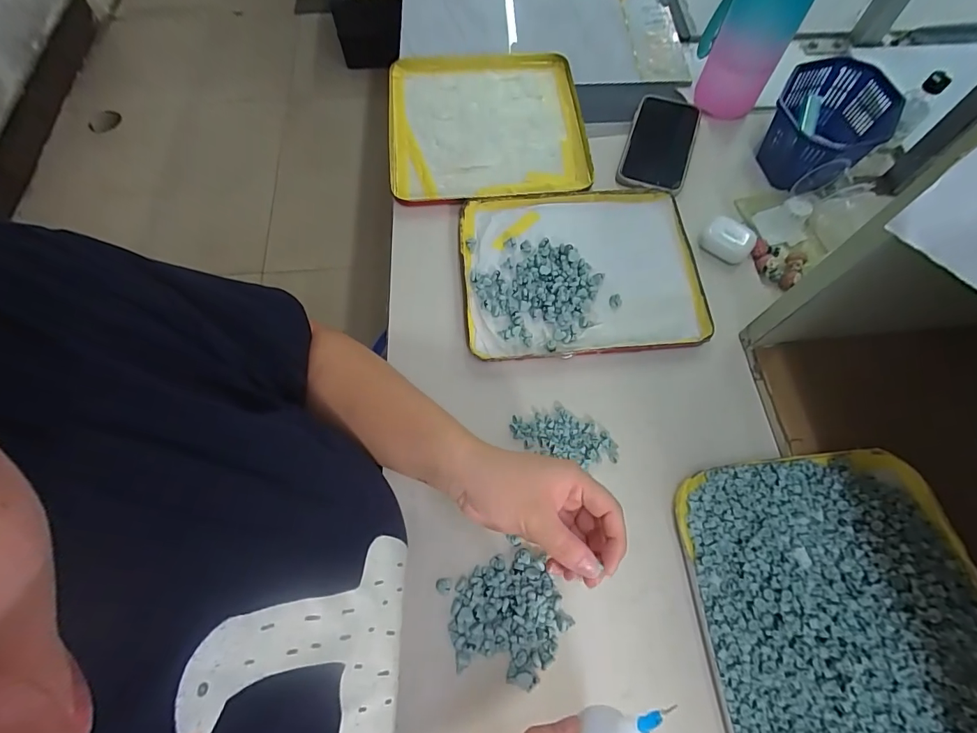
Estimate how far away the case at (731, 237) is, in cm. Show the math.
Endpoints: (704, 228), (750, 254)
True size ≈ 5.8 cm
Size in pixels = √((750 - 704)² + (254 - 228)²) = 53 px
Focal length ≈ 440 px
Distance = focal length · true size / size in pixels = 440 · 5.8 / 53 = 48.2 cm
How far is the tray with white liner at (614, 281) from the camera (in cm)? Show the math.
Endpoints: (462, 283), (697, 265)
True size ≈ 25.2 cm
Size in pixels = √((697 - 462)² + (283 - 265)²) = 236 px
Distance = focal length · true size / size in pixels = 440 · 25.2 / 236 = 47.0 cm
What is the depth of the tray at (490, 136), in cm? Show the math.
Endpoints: (388, 127), (585, 127)
True size ≈ 24.9 cm
Size in pixels = 585 - 388 = 197 px
Distance = focal length · true size / size in pixels = 440 · 24.9 / 197 = 55.6 cm
